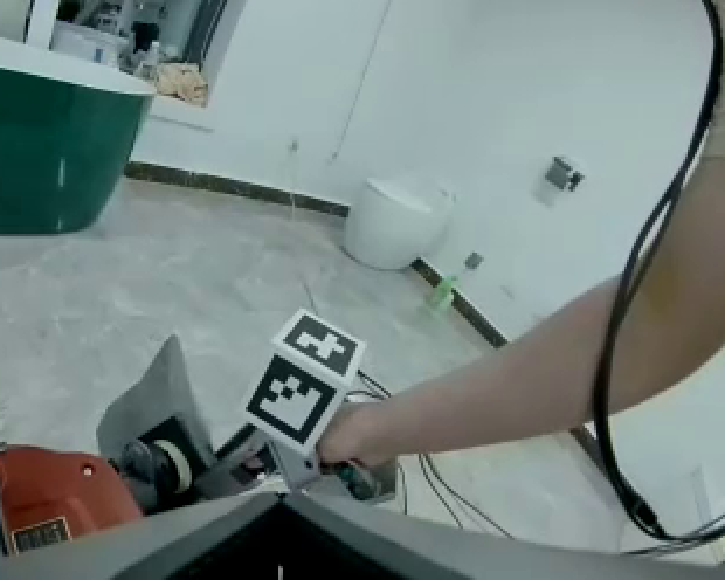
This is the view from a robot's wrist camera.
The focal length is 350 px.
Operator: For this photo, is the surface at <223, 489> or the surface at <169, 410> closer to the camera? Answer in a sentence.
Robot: For the surface at <223, 489> versus the surface at <169, 410>, closer to the camera is the surface at <223, 489>.
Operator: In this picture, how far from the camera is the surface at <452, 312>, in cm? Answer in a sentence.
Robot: Relative to the camera, the surface at <452, 312> sits at a depth of 230.0 centimetres.
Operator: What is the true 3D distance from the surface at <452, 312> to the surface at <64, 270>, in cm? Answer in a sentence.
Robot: The vector from the surface at <452, 312> to the surface at <64, 270> has a length of 208.4 centimetres.
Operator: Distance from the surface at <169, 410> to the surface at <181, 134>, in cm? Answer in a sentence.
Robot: Taking depth into account, the surface at <181, 134> and the surface at <169, 410> are 168.4 centimetres apart.
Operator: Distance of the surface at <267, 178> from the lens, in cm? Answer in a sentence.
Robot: The surface at <267, 178> has a depth from the camera of 207.1 centimetres.
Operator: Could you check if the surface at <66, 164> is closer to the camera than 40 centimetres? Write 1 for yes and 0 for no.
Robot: 0
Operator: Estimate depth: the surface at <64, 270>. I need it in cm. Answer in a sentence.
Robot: The surface at <64, 270> lies at roughly 82.6 centimetres from the camera.
